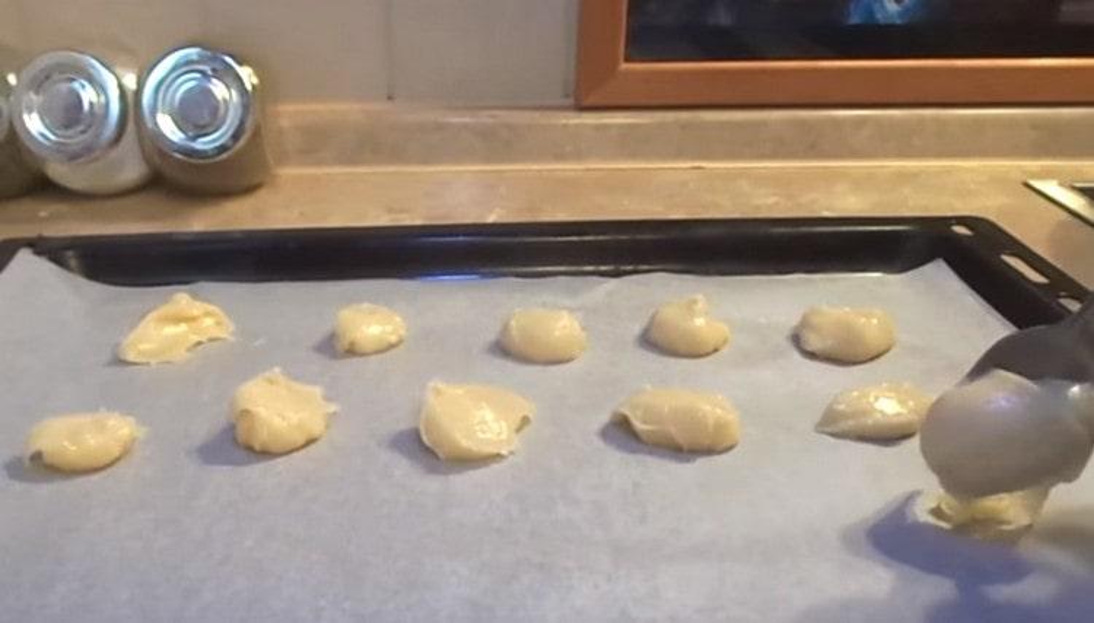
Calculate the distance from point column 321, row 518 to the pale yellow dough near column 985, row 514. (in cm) Roughly 24.2 cm in a straight line.
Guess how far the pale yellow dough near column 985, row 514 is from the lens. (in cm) It's 74.8 cm away.
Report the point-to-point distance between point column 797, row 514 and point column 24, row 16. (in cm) Looks like 47.4 cm.
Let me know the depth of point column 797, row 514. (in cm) 76.2 cm.
